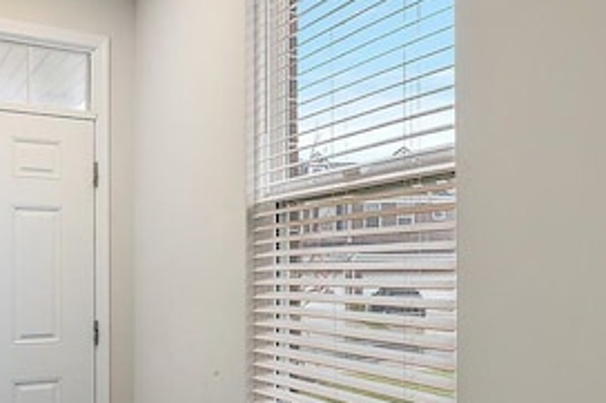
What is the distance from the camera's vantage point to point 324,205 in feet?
6.39

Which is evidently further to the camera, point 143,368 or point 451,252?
point 143,368

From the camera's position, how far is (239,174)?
7.53 ft

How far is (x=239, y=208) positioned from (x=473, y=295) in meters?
1.00

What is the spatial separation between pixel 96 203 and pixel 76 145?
0.95 ft

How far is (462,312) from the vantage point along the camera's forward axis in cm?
151

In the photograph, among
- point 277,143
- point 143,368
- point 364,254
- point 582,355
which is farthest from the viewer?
point 143,368

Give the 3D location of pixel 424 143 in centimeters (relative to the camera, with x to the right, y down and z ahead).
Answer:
(28, -13, 168)

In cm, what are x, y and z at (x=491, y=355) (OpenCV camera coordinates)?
(39, 33, 144)

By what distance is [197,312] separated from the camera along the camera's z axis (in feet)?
8.20

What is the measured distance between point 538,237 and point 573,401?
1.05ft

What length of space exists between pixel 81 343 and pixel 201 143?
1164mm

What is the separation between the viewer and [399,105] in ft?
5.73

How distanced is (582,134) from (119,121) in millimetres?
2289

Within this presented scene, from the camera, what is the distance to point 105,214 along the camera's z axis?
3014 mm

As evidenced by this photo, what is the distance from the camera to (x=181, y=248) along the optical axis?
8.68 feet

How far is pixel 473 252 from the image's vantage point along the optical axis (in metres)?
1.50

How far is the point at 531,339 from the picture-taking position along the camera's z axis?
1.37 meters

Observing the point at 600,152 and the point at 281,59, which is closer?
the point at 600,152

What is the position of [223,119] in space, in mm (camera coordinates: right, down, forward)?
(-305, -299, 2418)

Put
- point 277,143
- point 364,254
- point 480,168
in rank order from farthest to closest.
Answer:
point 277,143, point 364,254, point 480,168

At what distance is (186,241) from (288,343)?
0.79m

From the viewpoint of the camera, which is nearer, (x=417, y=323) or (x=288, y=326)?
(x=417, y=323)
